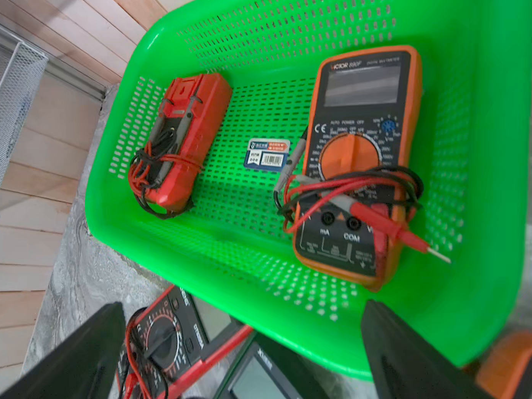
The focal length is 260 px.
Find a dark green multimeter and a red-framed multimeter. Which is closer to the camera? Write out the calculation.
Dark green multimeter: pixel (269, 375), depth ≈ 20.9 cm
Red-framed multimeter: pixel (182, 335), depth ≈ 26.0 cm
Comparison: 20.9 < 26.0
Closer to the camera: dark green multimeter
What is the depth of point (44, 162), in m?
0.55
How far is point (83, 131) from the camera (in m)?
0.61
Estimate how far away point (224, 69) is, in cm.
34.9
